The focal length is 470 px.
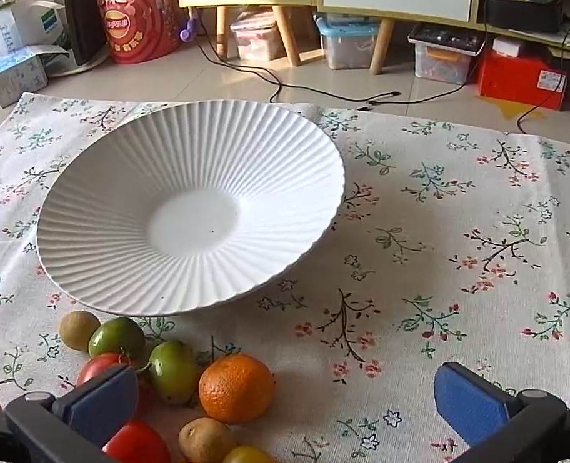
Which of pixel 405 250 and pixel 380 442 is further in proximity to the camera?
pixel 405 250

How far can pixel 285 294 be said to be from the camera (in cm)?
28.3

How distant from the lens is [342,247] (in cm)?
31.0

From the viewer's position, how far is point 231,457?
0.631 feet

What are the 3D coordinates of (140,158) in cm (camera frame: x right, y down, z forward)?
(-11.5, -5.9, 35.7)

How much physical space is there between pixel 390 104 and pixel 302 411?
979 mm

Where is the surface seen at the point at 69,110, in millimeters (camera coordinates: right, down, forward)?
(-253, -146, 496)

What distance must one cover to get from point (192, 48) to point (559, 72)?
108.5 centimetres

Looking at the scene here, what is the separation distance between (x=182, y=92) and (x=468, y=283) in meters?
1.088

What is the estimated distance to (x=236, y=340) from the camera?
0.861ft

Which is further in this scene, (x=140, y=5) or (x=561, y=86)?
(x=140, y=5)

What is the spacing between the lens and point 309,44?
127.1 cm

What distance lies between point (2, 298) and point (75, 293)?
0.103m

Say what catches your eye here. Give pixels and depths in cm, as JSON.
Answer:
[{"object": "orange", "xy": [237, 389], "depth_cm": 21.0}]

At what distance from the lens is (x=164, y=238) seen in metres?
0.320

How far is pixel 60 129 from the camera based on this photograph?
0.461m

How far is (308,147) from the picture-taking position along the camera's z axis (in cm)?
33.0

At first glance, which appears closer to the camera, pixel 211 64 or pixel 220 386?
pixel 220 386
